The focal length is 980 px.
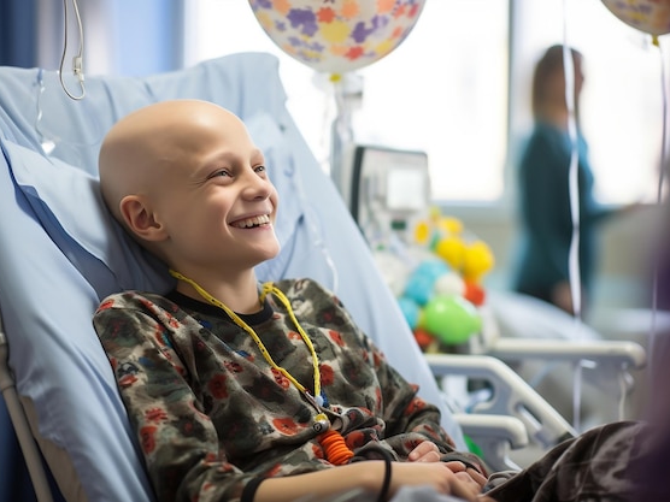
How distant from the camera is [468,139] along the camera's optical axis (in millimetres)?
4985

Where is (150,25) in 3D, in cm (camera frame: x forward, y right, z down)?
(331, -62, -76)

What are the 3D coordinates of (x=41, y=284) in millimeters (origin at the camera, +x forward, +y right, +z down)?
(1301, -389, 45)

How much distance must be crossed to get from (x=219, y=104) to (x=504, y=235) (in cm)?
323

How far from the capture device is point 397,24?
1973mm

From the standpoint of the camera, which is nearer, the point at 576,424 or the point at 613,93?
the point at 576,424

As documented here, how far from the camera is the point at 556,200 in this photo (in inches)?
169

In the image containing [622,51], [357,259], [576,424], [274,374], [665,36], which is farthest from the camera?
[622,51]

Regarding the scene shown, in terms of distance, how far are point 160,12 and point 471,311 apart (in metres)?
1.71

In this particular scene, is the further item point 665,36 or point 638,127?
point 638,127

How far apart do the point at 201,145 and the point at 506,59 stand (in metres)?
3.76

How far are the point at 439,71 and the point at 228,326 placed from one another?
12.1ft

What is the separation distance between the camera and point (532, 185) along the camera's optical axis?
427cm

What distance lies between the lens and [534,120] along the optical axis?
4167 mm

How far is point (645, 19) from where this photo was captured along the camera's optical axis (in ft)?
6.15

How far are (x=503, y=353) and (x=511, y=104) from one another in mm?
2907

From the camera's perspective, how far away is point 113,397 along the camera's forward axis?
4.10 feet

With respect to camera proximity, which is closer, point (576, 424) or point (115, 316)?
point (115, 316)

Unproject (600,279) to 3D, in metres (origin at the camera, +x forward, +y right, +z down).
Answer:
(4.60, 1.24, 0.13)

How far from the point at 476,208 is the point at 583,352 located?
284 cm

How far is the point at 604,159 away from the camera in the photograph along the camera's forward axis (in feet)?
15.8

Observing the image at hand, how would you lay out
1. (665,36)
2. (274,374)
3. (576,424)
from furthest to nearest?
(576,424), (665,36), (274,374)

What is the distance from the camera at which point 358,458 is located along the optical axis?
1283mm
